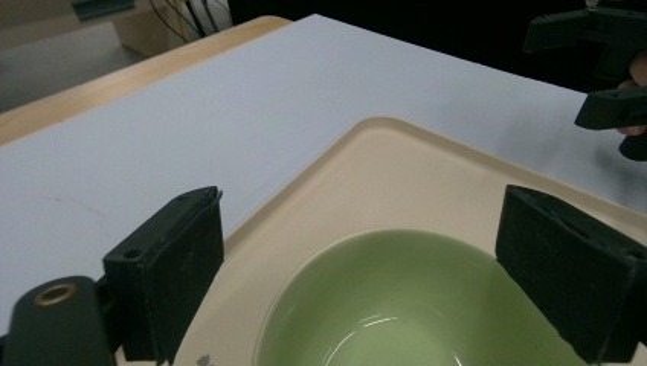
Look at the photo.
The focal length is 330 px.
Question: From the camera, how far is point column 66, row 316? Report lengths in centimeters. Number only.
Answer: 5.3

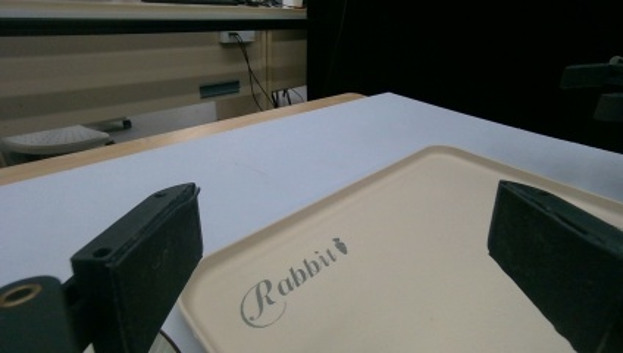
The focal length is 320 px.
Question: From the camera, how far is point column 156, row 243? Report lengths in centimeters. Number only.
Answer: 7.1

